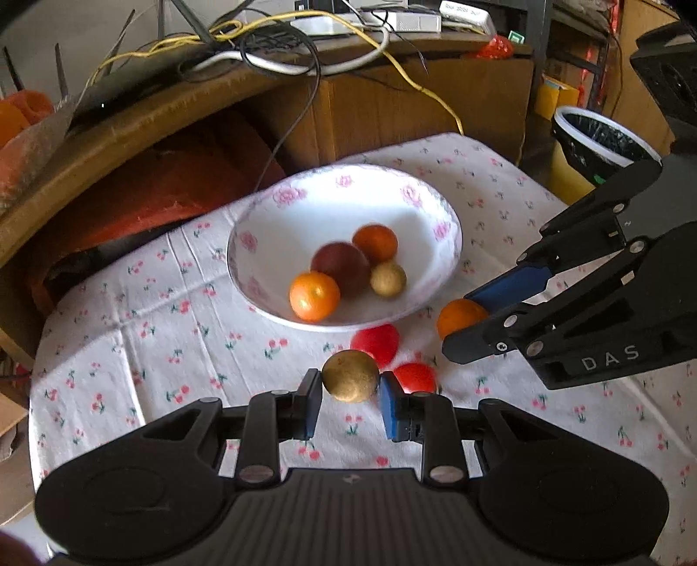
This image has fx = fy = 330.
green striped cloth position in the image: no green striped cloth in this image
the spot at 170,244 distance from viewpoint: 27.9 cm
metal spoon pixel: no metal spoon in view
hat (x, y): not in frame
